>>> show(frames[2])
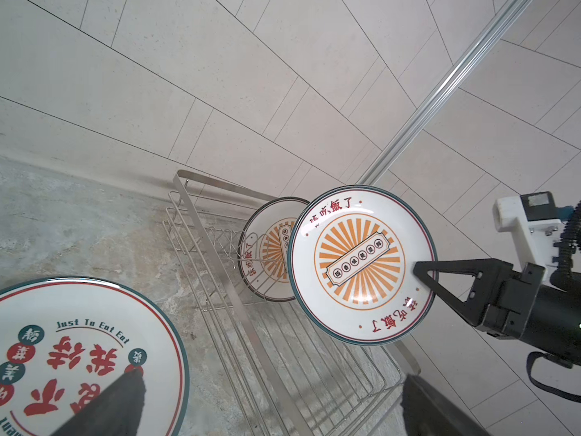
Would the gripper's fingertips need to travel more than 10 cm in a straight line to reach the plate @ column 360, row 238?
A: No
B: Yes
B
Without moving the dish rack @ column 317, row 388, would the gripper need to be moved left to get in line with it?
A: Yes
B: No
B
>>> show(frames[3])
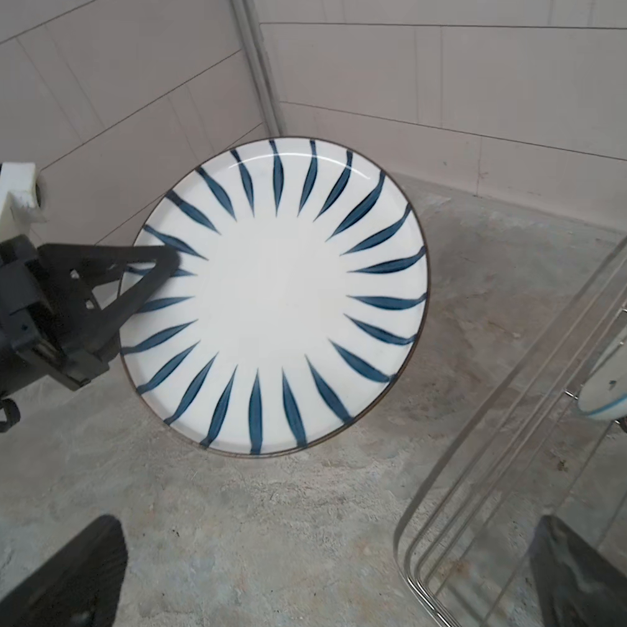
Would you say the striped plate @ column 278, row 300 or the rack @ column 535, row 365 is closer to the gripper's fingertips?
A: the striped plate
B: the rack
A
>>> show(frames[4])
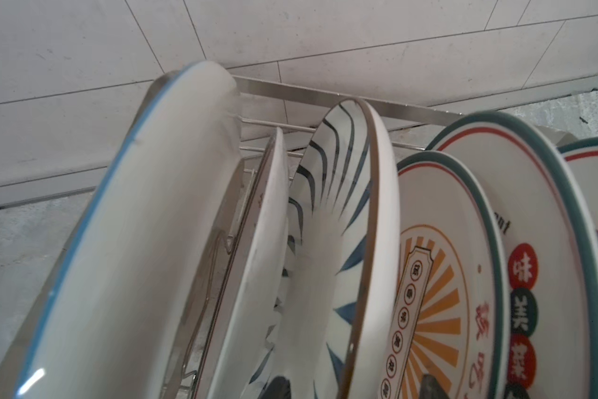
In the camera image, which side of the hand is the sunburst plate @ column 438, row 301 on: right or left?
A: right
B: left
A
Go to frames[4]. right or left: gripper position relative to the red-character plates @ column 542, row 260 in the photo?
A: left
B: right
A
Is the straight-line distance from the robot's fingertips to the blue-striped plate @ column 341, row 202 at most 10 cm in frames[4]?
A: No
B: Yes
B
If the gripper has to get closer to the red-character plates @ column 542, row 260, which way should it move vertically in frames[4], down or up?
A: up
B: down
A
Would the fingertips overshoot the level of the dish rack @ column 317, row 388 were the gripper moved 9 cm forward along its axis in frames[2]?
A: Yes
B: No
B
